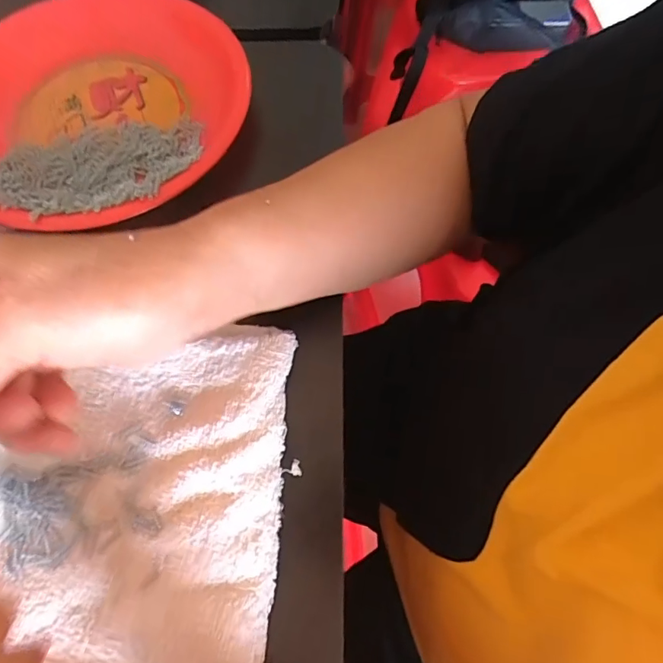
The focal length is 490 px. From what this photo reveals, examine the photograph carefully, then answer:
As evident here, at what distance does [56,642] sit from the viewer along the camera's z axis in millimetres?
220

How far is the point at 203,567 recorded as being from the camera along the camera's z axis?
8.94 inches

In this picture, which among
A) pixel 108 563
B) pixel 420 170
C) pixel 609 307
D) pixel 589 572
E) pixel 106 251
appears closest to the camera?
pixel 106 251

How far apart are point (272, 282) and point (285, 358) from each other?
0.050 m

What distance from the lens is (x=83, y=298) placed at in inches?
6.56

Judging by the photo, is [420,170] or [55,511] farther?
[420,170]

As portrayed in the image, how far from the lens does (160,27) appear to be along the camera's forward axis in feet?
1.191

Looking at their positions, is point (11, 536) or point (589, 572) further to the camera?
point (11, 536)

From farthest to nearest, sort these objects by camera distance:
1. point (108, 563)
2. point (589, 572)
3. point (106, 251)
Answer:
1. point (108, 563)
2. point (589, 572)
3. point (106, 251)

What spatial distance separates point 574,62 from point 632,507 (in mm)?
222

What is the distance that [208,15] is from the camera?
35.9 cm

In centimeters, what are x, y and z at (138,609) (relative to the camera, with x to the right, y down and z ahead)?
(-9.1, 13.0, 22.6)

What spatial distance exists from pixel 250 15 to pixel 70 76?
86.0 cm

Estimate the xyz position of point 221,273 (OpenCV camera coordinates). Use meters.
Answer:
(-0.048, -0.025, 0.205)

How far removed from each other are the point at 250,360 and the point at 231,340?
0.017 m

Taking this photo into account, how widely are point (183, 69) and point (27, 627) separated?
37.8 centimetres

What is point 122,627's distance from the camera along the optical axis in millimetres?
223

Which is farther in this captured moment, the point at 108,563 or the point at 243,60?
the point at 243,60

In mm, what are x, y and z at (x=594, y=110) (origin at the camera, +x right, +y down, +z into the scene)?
(145, -123, 281)

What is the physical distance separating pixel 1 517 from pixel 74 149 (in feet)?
0.816

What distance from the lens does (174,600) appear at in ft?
0.739

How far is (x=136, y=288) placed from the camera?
0.178 metres

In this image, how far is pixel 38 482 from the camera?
241 millimetres
